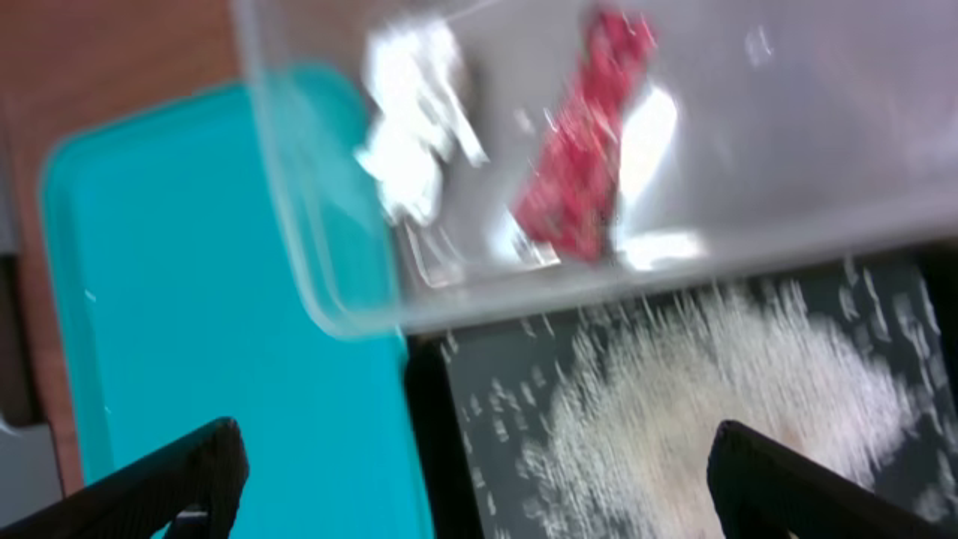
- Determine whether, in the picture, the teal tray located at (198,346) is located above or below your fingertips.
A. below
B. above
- B
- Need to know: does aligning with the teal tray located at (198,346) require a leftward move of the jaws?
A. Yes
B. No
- A
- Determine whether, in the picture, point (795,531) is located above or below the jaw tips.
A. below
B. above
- A
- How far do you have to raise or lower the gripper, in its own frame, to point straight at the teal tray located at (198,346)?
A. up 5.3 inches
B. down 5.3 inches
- B
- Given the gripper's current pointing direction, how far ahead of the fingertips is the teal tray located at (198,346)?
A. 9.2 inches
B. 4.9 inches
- A
